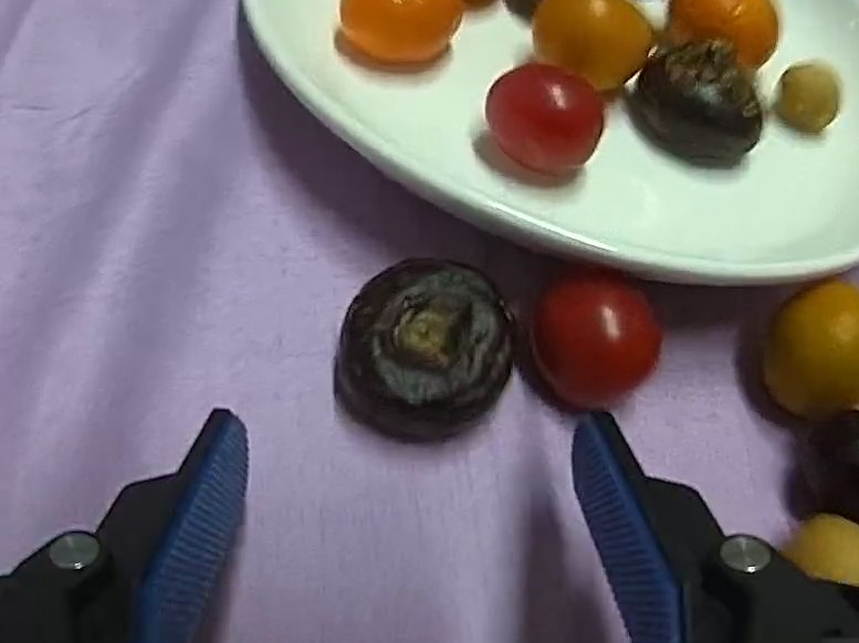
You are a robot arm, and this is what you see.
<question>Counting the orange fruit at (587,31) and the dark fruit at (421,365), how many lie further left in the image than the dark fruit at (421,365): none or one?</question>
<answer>none</answer>
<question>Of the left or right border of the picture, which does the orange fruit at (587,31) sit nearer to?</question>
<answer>right</answer>
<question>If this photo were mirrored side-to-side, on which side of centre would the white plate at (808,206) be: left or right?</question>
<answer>left</answer>
